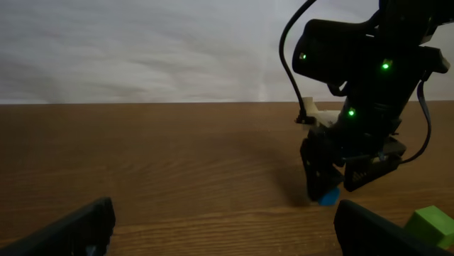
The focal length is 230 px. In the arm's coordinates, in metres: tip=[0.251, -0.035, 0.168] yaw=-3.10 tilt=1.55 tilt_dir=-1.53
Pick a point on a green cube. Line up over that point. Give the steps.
Green cube: pixel (433, 222)
Where the gripper would land: below the picture
Offset right in the picture ≈ 0.203 m
Offset up in the picture ≈ 0.095 m
Picture right, in the arm's axes = (cos(yaw), sin(yaw)) = (cos(-3.10), sin(-3.10)) = (-0.999, -0.042)
Picture up, in the arm's axes = (-sin(yaw), cos(yaw)) = (0.042, -0.999)
Move = offset right × picture right + offset up × picture up = 0.203 × (-0.999, -0.042) + 0.095 × (0.042, -0.999) = (-0.199, -0.103) m
Goal = tip + move = (0.251, -0.035) + (-0.199, -0.103) = (0.052, -0.138) m
Distance to move = √((-0.199)² + (-0.103)²) = 0.224 m
Lined up already (within 0.02 m)? 0.224 ≥ 0.02, so no
